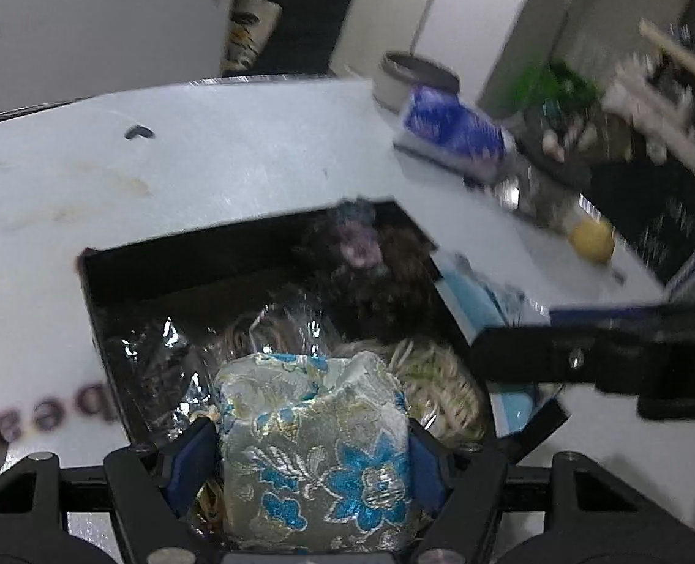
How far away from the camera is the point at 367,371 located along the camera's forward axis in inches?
5.12

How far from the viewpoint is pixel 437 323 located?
10.73 inches

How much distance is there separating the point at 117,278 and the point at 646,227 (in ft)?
5.356

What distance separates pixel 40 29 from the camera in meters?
0.711

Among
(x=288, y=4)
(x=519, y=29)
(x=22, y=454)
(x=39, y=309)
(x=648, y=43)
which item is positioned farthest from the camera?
(x=519, y=29)

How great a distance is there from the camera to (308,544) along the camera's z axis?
110 mm

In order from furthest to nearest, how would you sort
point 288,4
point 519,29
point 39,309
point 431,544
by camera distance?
1. point 519,29
2. point 288,4
3. point 39,309
4. point 431,544

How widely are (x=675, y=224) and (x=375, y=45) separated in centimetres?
157.6

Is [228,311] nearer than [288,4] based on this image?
Yes

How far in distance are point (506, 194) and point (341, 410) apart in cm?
42.4

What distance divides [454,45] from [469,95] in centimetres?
23.2

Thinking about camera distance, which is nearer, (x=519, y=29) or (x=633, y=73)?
(x=633, y=73)

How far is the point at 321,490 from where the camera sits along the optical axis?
112mm

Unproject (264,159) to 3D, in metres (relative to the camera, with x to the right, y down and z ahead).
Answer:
(-0.075, -0.114, 0.408)

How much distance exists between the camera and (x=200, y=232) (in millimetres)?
223

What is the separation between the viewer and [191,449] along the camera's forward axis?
10.5 cm

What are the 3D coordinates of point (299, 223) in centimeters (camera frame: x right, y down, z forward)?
(-2.7, -3.3, 25.9)

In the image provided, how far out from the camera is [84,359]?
0.736 feet

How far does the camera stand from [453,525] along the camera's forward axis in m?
0.068

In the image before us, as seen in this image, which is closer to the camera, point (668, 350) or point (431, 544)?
point (431, 544)

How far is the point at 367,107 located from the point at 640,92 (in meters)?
1.284

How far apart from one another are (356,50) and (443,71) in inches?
72.34

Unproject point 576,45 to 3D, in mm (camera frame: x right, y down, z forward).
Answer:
(1076, -1109, 1721)
